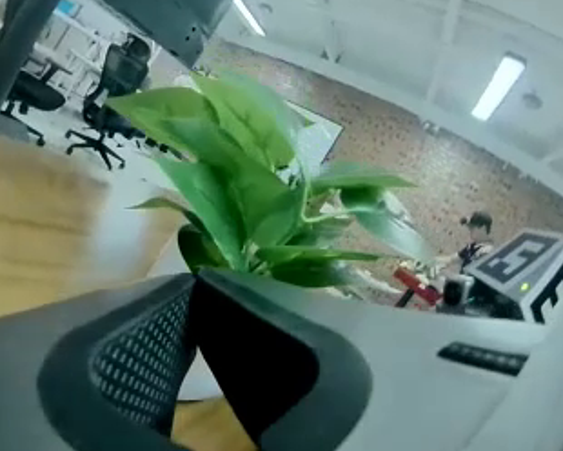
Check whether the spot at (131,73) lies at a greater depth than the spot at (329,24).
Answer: no
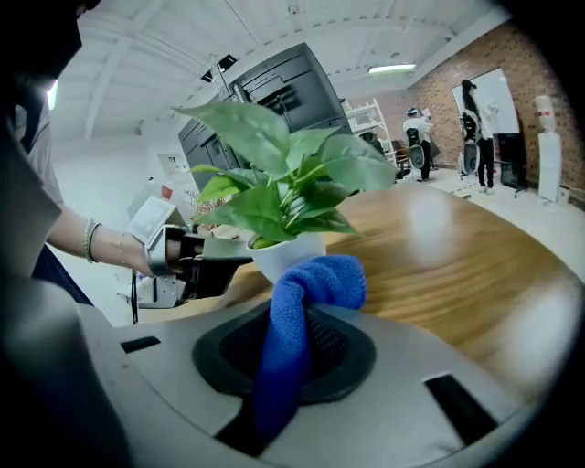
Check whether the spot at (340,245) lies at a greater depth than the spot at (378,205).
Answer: no
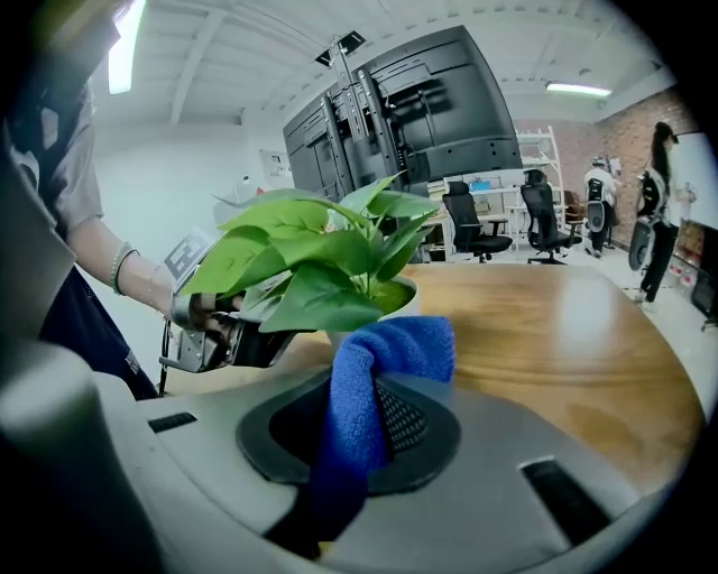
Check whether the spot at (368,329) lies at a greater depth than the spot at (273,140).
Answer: no
